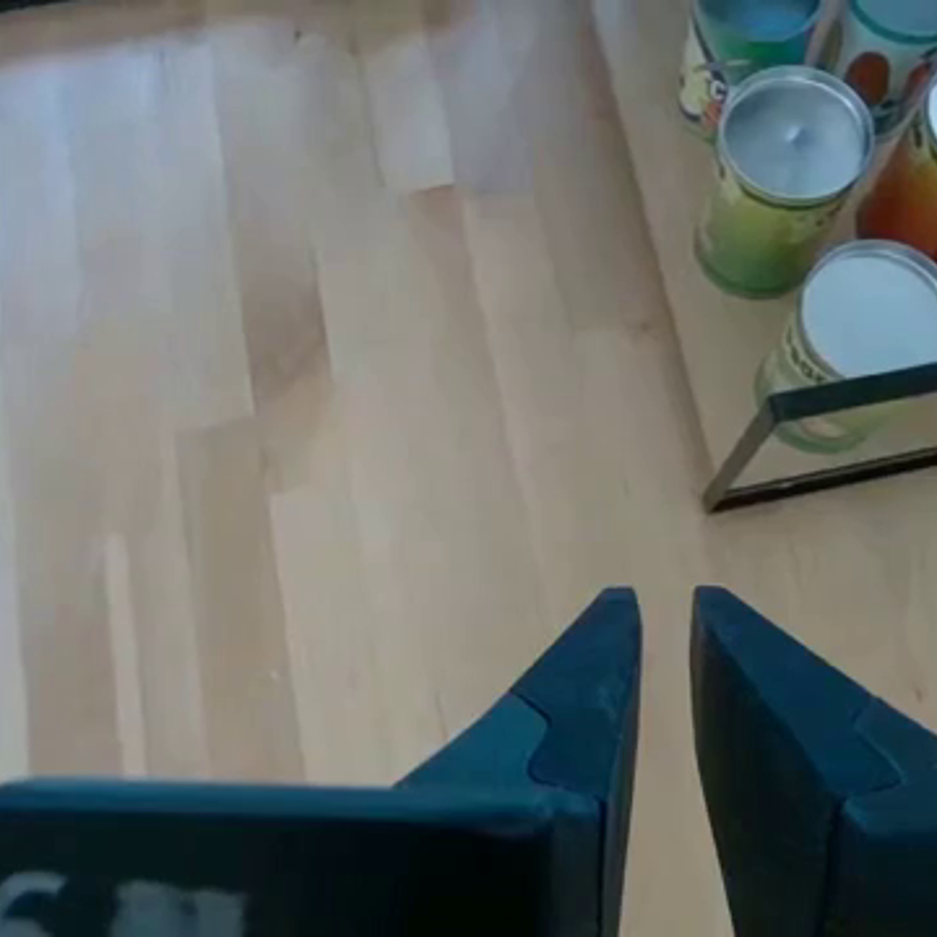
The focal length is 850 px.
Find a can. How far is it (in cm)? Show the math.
Pixel: (792, 141)
Edges: (743, 296), (818, 71)
Size in pixels = √((818 − 743)² + (296 − 71)²) = 237 px
Actual size ≈ 11.3 cm
Distance from the camera = focal length × actual size / size in pixels = 850 × 11.3 / 237 = 40.5 cm
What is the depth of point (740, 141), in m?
0.371
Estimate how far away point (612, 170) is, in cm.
52.6
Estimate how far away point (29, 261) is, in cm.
50.6
